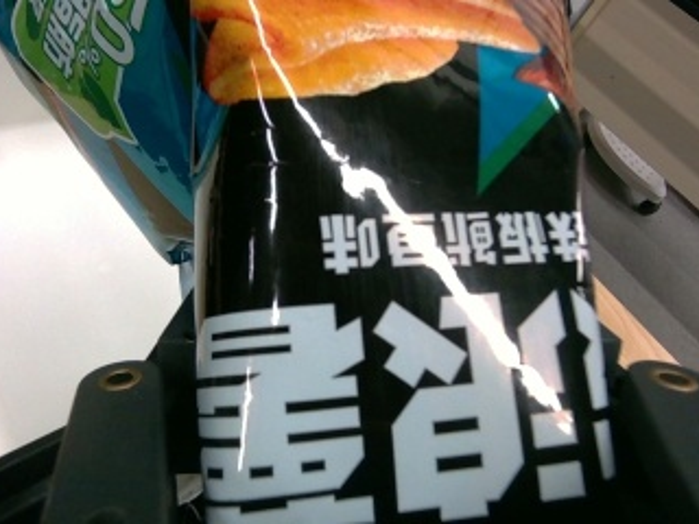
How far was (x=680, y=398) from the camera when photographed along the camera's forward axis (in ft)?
0.222

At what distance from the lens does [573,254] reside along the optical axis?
0.224 ft

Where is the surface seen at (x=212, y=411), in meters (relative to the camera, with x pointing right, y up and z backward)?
(-0.017, -0.019, -0.060)

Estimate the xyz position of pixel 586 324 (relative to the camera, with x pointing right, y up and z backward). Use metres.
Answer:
(0.033, -0.009, -0.067)

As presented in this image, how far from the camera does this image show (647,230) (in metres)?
1.684

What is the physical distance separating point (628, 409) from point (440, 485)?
3.0 cm

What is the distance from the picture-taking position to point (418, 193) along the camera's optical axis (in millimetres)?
65

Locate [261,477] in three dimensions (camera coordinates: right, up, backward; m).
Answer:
(-0.011, -0.027, -0.058)

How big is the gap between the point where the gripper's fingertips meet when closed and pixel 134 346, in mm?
218

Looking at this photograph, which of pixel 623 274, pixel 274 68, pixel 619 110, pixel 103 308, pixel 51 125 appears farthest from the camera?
pixel 623 274

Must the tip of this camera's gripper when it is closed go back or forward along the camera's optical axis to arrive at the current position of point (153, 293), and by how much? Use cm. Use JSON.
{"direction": "forward", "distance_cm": 18.9}

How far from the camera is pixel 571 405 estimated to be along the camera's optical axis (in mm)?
66

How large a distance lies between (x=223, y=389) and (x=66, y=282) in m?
0.276

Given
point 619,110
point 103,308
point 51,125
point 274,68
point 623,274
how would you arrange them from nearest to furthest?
point 274,68, point 103,308, point 51,125, point 619,110, point 623,274

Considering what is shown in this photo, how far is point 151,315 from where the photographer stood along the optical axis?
29.3 centimetres

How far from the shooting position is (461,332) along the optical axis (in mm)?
64

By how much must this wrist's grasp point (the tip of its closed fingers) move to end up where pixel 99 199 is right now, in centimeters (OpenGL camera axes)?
(-17.9, 5.0, -21.2)

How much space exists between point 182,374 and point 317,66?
0.052 m

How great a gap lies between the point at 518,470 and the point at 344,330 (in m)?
0.029

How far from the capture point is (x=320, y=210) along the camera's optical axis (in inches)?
2.46

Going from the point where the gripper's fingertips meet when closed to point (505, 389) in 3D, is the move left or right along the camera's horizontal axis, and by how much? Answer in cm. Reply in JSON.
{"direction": "right", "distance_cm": 1.7}

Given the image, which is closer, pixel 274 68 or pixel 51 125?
pixel 274 68

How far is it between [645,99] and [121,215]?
1317 mm

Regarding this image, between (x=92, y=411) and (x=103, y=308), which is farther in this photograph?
(x=103, y=308)

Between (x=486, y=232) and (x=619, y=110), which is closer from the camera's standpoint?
(x=486, y=232)

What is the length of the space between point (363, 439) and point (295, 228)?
0.093 feet

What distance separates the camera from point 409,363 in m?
0.063
